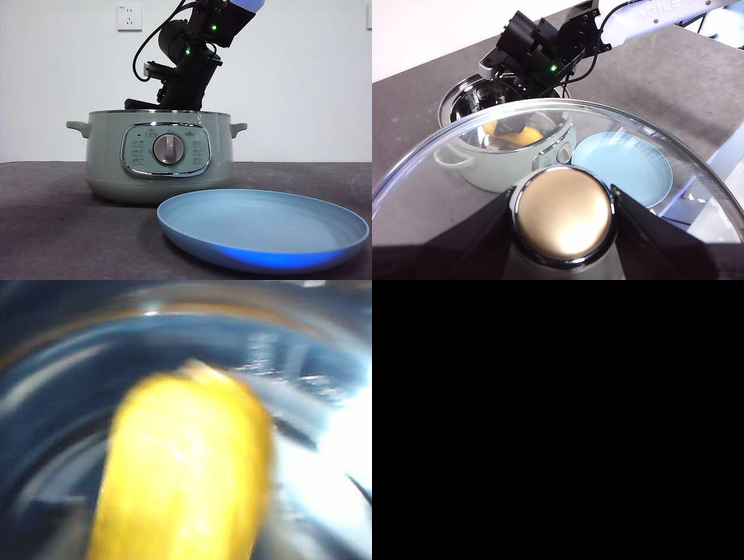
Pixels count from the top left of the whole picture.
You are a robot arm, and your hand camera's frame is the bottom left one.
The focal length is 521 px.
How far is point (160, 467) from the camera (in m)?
0.125
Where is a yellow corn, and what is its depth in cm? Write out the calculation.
Position in the image: (175, 518)
Endpoints: (95, 516), (253, 548)
Size in the image = √((253 − 95)² + (548 − 516)²) = 161 px
Actual size ≈ 3.9 cm
Distance from the camera = focal length × actual size ÷ size in the image = 521 × 3.9 ÷ 161 = 12.6 cm
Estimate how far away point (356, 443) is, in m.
0.157
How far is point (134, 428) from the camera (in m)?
0.131
